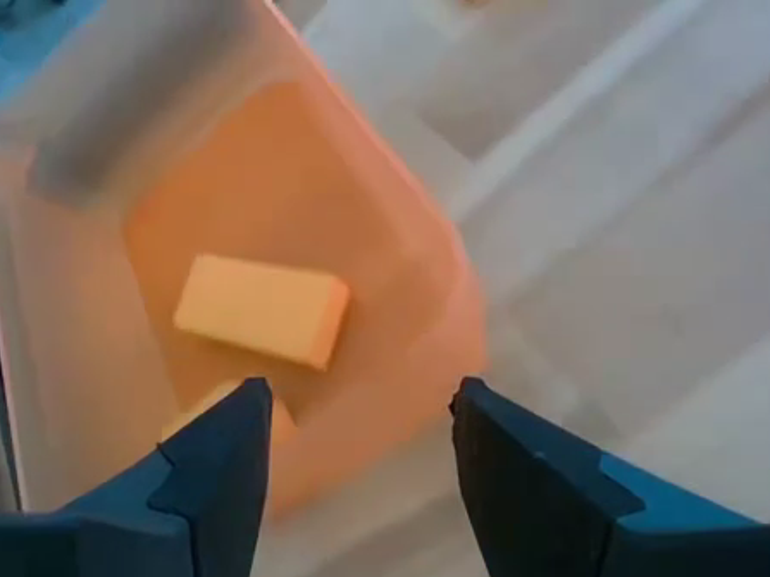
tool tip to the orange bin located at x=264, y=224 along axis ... 13.2 cm
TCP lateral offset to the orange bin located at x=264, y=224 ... 2.7 cm to the left
